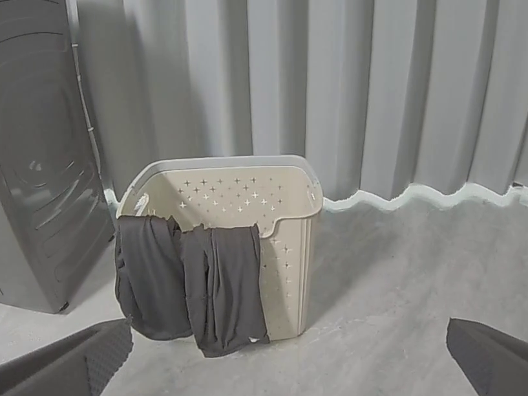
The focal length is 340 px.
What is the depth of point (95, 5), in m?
0.936
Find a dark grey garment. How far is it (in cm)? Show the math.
Position in the image: (223, 256)
Opposite edges: (185, 293), (258, 288)
Apparent span = sqrt((258 - 185)^2 + (293 - 288)^2) = 73 px
Actual span: about 12.8 cm
Depth = focal length * actual span / apparent span = 340 * 12.8 / 73 = 59.6 cm
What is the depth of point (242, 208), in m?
0.822
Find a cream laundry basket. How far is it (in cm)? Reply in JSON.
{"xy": [274, 194], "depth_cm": 80.9}
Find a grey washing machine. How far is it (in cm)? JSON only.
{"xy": [29, 228], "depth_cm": 65.0}
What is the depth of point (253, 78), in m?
1.080
